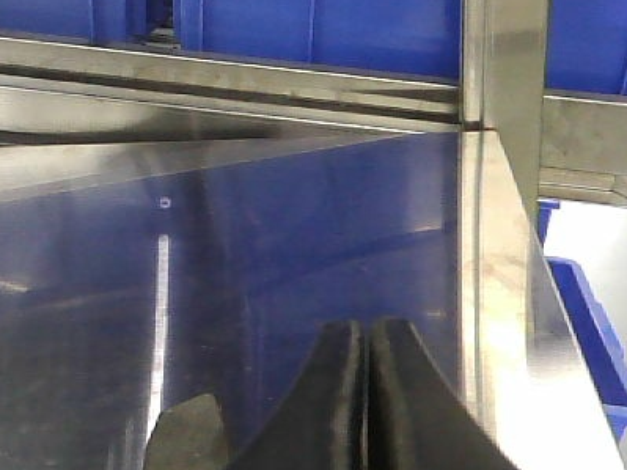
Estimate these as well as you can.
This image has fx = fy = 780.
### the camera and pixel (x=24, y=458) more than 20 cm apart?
yes

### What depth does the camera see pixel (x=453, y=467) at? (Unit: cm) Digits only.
7.7

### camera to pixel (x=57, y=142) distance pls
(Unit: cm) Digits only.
67.1

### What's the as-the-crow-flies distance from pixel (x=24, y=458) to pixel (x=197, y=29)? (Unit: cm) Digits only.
45.6

